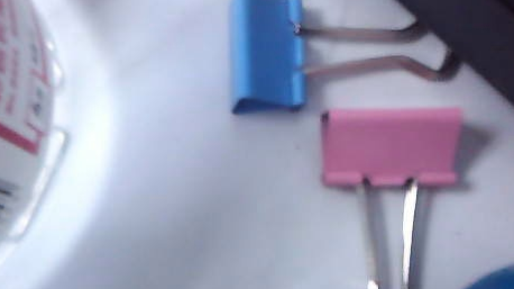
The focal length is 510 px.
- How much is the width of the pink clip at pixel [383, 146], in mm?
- 16 millimetres.
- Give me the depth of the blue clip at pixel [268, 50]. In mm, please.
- 108 millimetres.
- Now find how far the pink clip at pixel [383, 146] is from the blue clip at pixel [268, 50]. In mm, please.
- 31 millimetres.
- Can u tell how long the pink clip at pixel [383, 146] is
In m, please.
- 0.026 metres.
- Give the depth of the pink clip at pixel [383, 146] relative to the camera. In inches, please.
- 4.1 inches.
